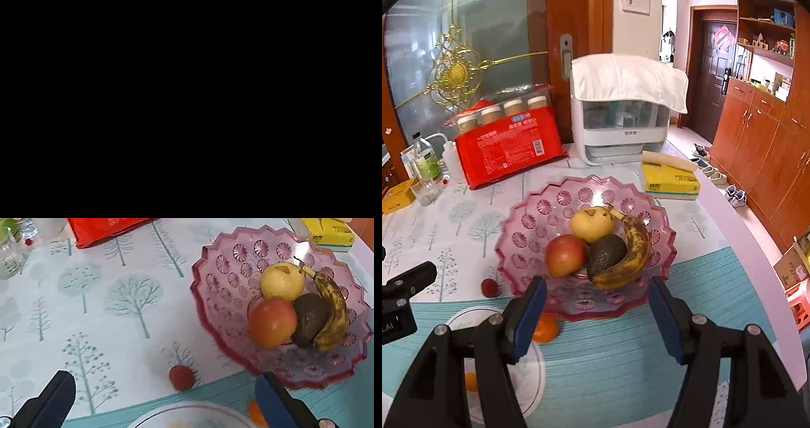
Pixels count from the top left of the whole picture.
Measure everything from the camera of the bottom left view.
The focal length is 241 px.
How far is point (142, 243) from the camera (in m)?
0.46
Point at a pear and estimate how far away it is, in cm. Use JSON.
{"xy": [281, 281], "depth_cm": 31.2}
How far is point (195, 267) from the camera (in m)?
0.31
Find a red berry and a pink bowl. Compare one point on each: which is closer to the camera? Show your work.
Red berry: pixel (182, 378), depth ≈ 27.5 cm
Pink bowl: pixel (218, 279), depth ≈ 34.4 cm
Depths: 27.5 < 34.4
Answer: red berry
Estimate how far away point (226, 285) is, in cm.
35.0
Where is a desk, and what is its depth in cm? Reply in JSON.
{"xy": [85, 294], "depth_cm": 39.4}
